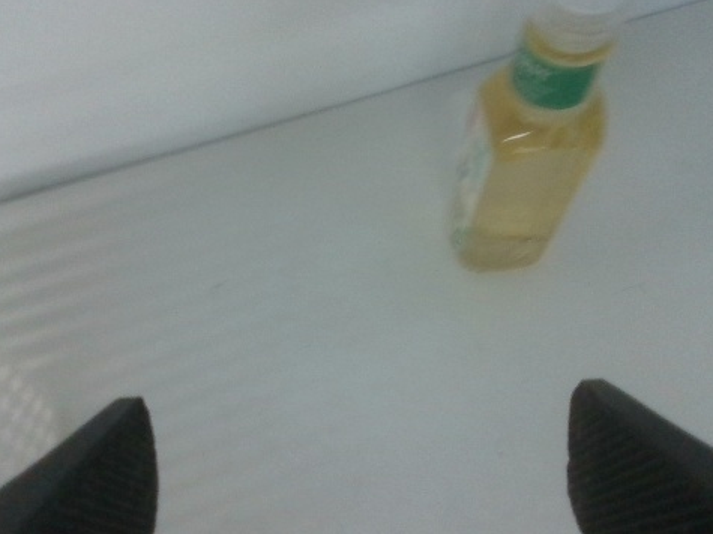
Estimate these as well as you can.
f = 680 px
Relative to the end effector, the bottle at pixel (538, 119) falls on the right.
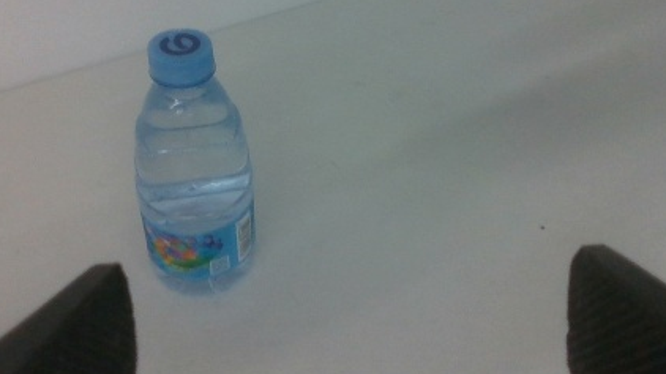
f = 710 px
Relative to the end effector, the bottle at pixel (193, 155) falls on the left.
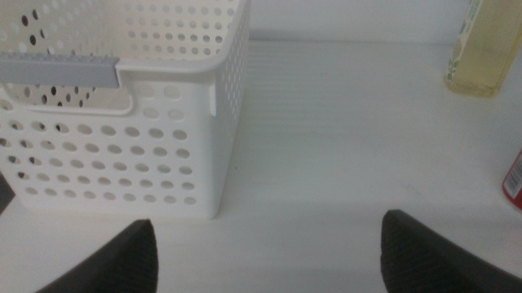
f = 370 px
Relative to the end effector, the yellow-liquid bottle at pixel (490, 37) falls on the right.
